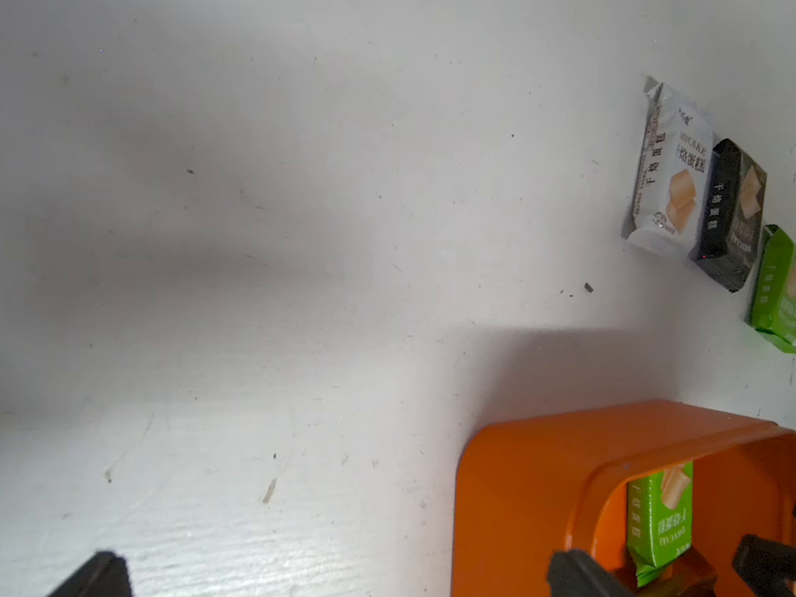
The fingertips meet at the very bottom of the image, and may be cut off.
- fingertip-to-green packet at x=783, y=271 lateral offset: 31.5 cm to the right
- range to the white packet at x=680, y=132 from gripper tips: 27.8 cm
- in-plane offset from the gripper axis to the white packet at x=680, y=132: 18.4 cm to the right, 5.8 cm up
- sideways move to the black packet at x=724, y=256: 23.5 cm to the right
